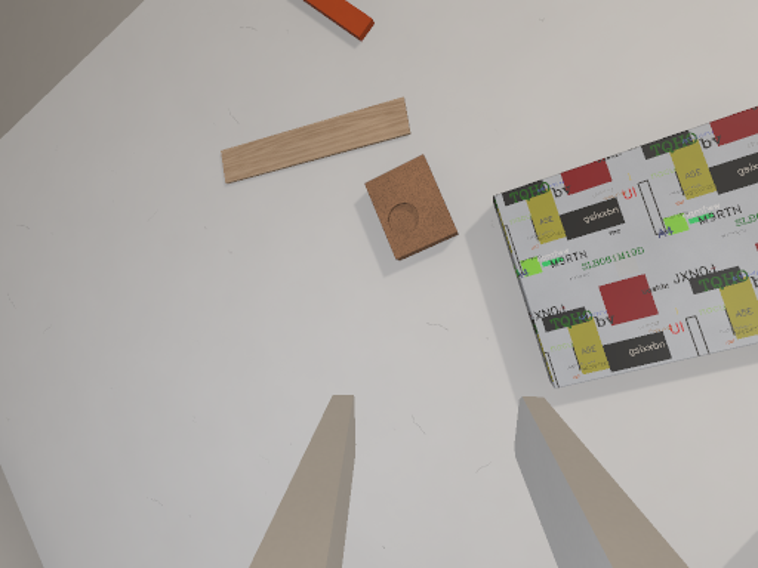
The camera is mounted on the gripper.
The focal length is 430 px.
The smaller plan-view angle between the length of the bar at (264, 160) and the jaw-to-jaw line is 10 deg.
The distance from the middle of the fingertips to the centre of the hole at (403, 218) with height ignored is 4.4 inches.
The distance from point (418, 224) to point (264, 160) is 6.7 inches.
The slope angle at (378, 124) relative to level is 0 deg.
